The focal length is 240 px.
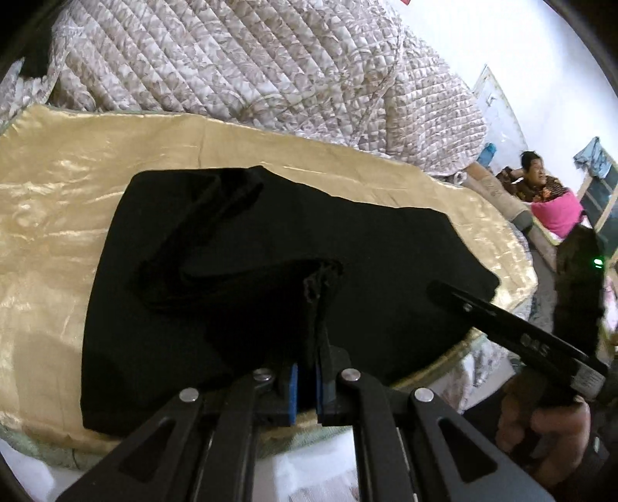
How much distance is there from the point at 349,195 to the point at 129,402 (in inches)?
12.78

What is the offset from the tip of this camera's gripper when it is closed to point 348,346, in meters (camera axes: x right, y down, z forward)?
(0.028, 0.017, 0.014)

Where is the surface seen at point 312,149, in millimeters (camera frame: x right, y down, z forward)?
(14, -216, 406)

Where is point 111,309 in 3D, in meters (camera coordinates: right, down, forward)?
(-0.105, 0.024, 0.095)

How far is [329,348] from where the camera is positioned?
0.094 meters

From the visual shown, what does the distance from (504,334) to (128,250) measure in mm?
227

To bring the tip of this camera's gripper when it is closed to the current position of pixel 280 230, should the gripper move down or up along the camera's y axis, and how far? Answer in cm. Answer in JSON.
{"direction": "up", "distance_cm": 6.3}

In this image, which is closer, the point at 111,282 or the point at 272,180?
the point at 111,282

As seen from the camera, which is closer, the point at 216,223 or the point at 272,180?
the point at 216,223

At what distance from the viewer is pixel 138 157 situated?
21.1 centimetres

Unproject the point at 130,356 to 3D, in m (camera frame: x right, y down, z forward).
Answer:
(-0.087, 0.046, 0.088)

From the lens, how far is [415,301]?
189 mm

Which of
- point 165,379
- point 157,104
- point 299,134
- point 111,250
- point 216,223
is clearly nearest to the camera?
point 165,379

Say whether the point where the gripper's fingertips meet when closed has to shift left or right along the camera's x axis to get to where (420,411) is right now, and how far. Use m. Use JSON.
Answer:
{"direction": "right", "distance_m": 0.035}

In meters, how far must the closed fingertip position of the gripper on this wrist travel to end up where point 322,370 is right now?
0.050

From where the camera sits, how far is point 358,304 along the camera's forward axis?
17.0cm

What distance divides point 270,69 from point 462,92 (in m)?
0.719

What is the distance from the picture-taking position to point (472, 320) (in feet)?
0.404

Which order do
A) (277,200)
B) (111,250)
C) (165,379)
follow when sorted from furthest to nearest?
1. (277,200)
2. (111,250)
3. (165,379)

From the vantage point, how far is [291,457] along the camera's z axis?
92 mm

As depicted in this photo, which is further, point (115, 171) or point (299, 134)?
point (299, 134)

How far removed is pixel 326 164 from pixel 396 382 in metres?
0.342

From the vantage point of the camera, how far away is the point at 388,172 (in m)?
0.467

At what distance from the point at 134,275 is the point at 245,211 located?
0.340ft

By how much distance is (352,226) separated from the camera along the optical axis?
0.766 feet

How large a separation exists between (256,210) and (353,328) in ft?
0.398

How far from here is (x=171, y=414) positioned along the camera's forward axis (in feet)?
0.174
